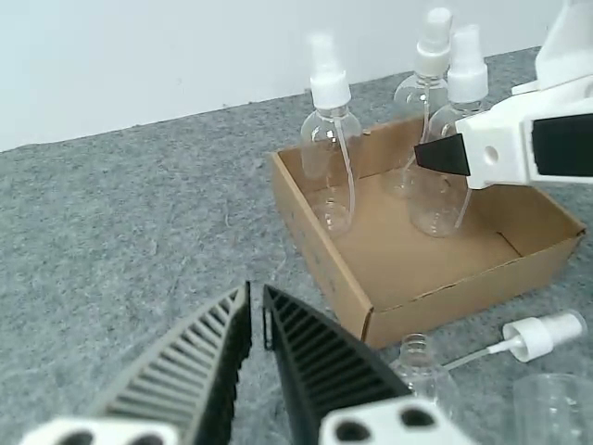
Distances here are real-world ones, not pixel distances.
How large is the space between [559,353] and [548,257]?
0.066 m

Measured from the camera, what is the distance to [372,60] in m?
0.606

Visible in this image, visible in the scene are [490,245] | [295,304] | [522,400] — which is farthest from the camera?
[490,245]

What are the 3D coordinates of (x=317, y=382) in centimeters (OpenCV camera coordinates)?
(0.5, 3.4, 9.0)

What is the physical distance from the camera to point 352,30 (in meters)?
0.568

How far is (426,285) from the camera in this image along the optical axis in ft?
1.154

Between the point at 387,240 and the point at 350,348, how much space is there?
298 millimetres

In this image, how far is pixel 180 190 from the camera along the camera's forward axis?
45.1 centimetres

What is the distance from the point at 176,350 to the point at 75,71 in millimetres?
526

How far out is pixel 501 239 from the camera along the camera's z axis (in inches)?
14.87

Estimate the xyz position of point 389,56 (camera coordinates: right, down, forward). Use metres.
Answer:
(0.136, -0.244, 0.603)

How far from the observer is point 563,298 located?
1.050 feet

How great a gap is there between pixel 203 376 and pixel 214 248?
307 mm

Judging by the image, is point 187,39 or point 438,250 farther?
point 187,39

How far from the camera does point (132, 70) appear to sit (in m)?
0.531

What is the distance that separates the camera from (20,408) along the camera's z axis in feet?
0.974

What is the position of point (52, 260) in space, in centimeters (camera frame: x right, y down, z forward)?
(-22.8, 3.2, 39.3)

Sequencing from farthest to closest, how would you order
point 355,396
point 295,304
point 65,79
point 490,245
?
point 65,79 → point 490,245 → point 295,304 → point 355,396

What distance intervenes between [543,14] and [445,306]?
521 millimetres

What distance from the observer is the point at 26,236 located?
415 mm

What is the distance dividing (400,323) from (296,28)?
1.402 feet

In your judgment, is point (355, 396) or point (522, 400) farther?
point (522, 400)

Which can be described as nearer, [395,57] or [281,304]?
[281,304]
